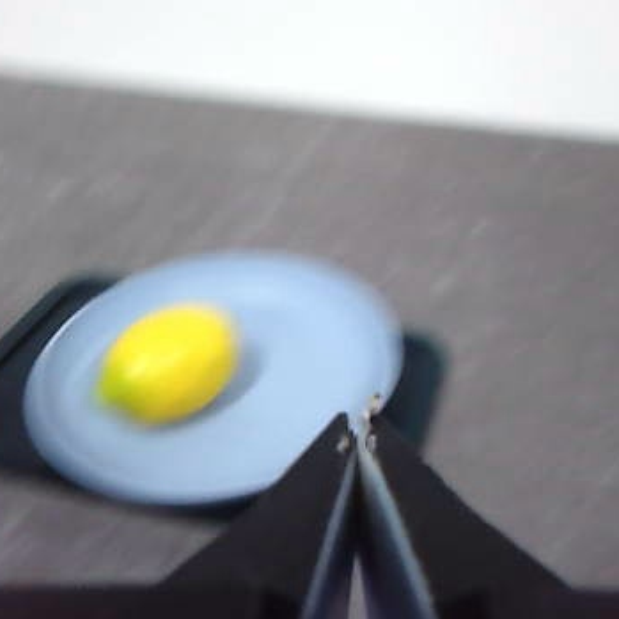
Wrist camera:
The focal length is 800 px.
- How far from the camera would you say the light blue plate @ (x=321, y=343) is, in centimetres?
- Approximately 48.4 cm.
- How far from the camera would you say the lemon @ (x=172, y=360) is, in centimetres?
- Approximately 40.8 cm.
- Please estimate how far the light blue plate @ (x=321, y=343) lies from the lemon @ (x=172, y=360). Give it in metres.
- Approximately 0.105 m.
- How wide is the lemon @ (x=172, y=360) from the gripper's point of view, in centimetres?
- Approximately 7.6 cm.
